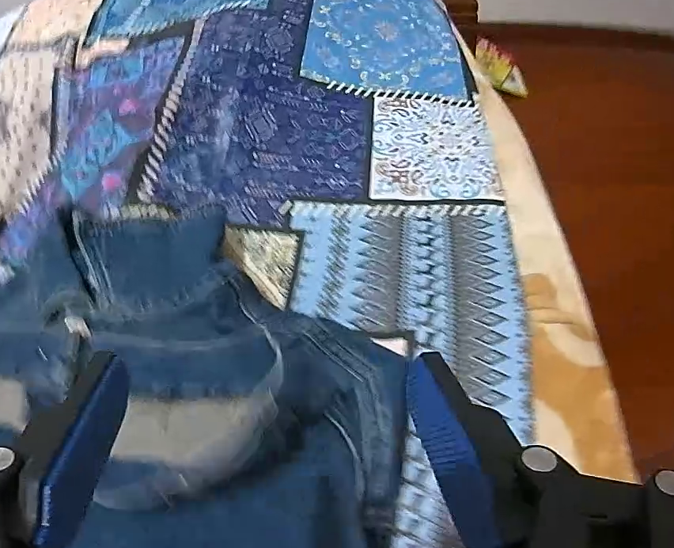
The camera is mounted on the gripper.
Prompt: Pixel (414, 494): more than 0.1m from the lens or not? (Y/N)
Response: Y

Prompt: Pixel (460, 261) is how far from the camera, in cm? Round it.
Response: 37

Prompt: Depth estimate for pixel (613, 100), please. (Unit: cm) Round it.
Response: 121

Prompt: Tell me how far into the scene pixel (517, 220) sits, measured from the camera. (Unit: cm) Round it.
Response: 41

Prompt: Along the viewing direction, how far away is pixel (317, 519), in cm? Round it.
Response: 27

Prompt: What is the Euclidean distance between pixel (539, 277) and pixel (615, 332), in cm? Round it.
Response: 67

